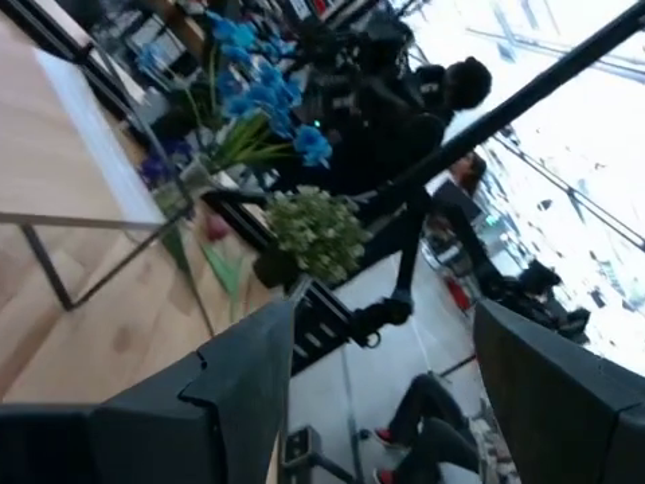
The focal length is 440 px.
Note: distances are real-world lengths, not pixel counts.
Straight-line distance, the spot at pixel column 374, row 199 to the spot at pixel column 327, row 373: 7 ft.
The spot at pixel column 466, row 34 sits 15 ft from the camera.
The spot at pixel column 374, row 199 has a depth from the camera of 3 ft.
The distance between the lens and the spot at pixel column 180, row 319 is 2 ft.
